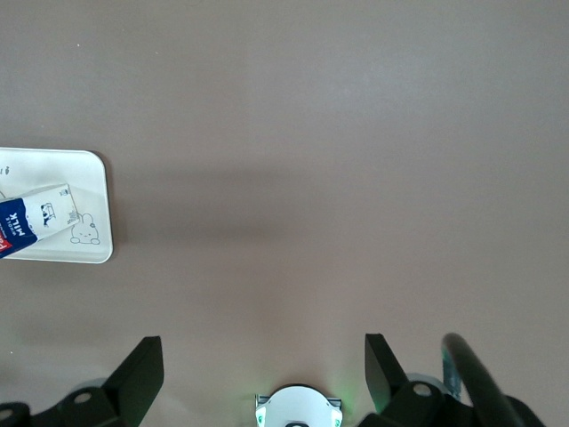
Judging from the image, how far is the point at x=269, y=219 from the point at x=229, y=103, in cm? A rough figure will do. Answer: 22
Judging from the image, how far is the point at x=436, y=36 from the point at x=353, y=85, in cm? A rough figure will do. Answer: 15
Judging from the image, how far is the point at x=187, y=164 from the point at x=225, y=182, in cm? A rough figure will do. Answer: 8
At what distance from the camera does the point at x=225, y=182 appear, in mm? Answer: 627
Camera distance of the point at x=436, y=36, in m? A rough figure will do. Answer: 0.54
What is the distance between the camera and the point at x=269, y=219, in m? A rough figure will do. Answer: 0.64
